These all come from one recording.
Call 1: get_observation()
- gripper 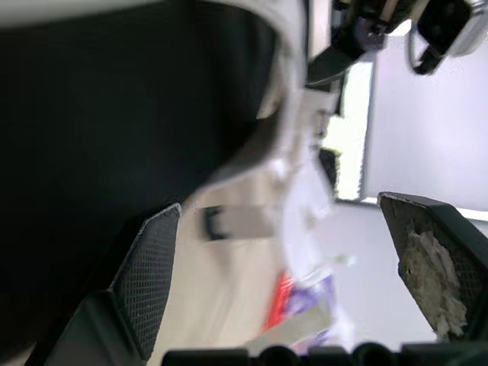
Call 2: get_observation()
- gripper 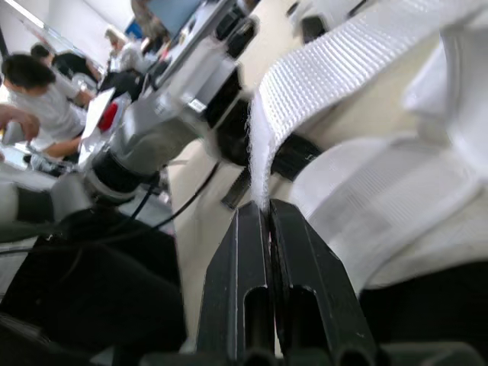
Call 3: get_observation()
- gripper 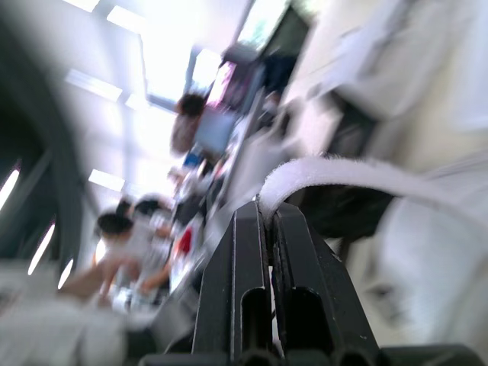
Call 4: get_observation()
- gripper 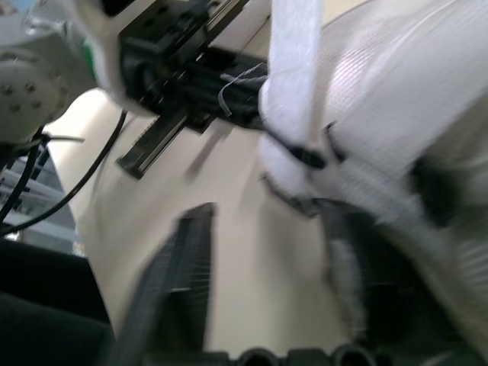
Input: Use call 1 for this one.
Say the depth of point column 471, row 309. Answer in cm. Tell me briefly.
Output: Estimated at 6.2 cm.
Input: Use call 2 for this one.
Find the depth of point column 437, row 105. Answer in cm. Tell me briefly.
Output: It's 14.0 cm away.
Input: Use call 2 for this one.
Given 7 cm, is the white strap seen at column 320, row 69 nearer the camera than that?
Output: no
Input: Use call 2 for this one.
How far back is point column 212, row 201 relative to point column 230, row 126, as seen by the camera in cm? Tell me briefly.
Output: That's about 9.8 cm.
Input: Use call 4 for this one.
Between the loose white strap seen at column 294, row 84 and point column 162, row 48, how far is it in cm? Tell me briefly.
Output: Just about 6.6 cm.
